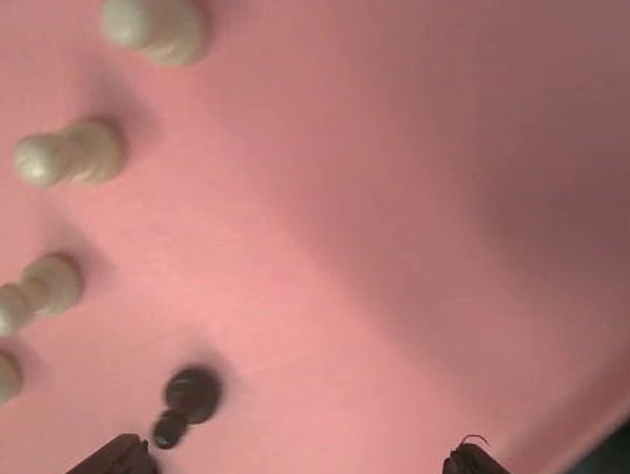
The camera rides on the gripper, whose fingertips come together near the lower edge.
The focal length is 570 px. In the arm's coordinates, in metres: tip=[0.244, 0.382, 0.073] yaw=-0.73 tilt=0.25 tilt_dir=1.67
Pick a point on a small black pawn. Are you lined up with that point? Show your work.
Small black pawn: pixel (194, 391)
Spot straight below the gripper: (342, 346)
Gap right in the image ≈ -0.040 m
Gap up in the image ≈ -0.014 m
Image right, in the arm's axes = (cos(yaw), sin(yaw)) = (cos(-0.73), sin(-0.73)) = (0.745, -0.667)
Image up, in the arm's axes = (-sin(yaw), cos(yaw)) = (0.667, 0.745)
Move = gap right × image right + gap up × image up = -0.040 × (0.745, -0.667) + (-0.014) × (0.667, 0.745) = (-0.039, 0.016) m
Target = tip + move = (0.244, 0.382) + (-0.039, 0.016) = (0.205, 0.398) m
Length of the move = √((-0.039)² + 0.016²) = 0.042 m
Lined up (within 0.02 m)? 0.042 ≥ 0.02, so no
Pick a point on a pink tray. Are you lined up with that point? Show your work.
Pink tray: pixel (440, 200)
Spot straight below the gripper: (342, 346)
Gap right in the image ≈ 0.022 m
Gap up in the image ≈ 0.038 m
Image right, in the arm's axes = (cos(yaw), sin(yaw)) = (cos(-0.73), sin(-0.73)) = (0.745, -0.667)
Image up, in the arm's axes = (-sin(yaw), cos(yaw)) = (0.667, 0.745)
Move = gap right × image right + gap up × image up = 0.022 × (0.745, -0.667) + 0.038 × (0.667, 0.745) = (0.042, 0.014) m
Target = tip + move = (0.244, 0.382) + (0.042, 0.014) = (0.286, 0.396) m
Length of the move = √(0.042² + 0.014²) = 0.044 m
Lined up (within 0.02 m)? 0.044 ≥ 0.02, so no
